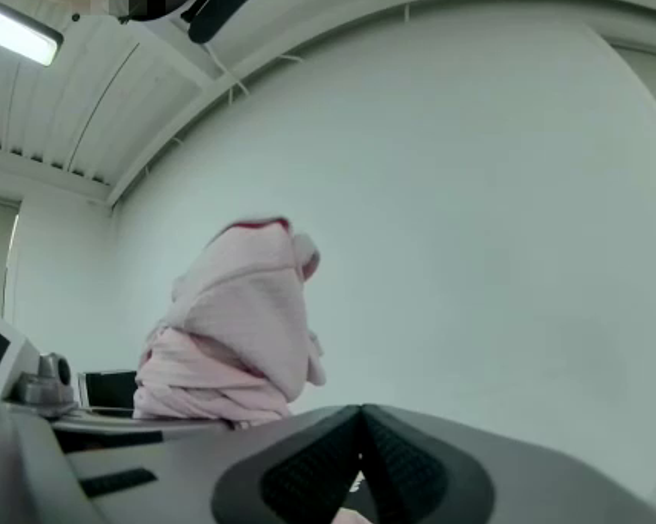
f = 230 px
Query: Work out how far the point at (419, 78) is from the camera's viewpoint. Reply in plain English.
Result: From the lens, the point at (419, 78) is about 745mm away.
Query: Report the depth value at the point at (195, 343). Reply in plain English.
Result: The photo places the point at (195, 343) at a depth of 122mm.
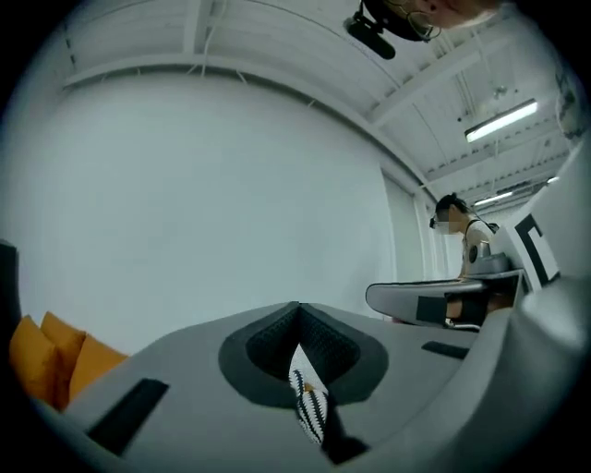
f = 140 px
Query: Work out how far the point at (342, 181) is from the camera's viewpoint. Reply in plain English.
Result: From the lens, the point at (342, 181) is about 978mm away.
Query: Report the depth value at the point at (392, 272). Reply in plain English.
Result: The photo places the point at (392, 272) at a depth of 1088mm.
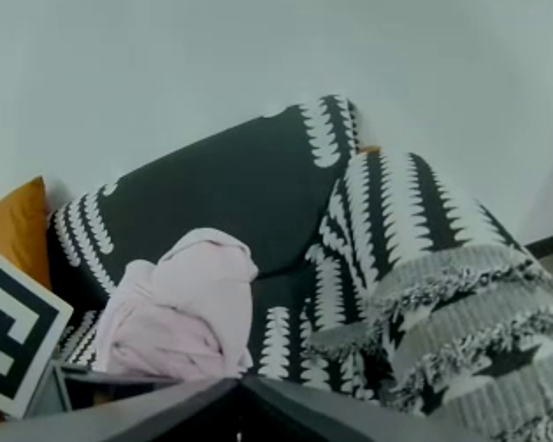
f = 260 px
Query: Work out how far the point at (13, 392) is from the camera's viewpoint. Reply in plain English.
Result: From the lens, the point at (13, 392) is about 67mm away.
Query: Report the depth value at the point at (157, 123). Reply in plain English.
Result: The photo places the point at (157, 123) at a depth of 493mm.
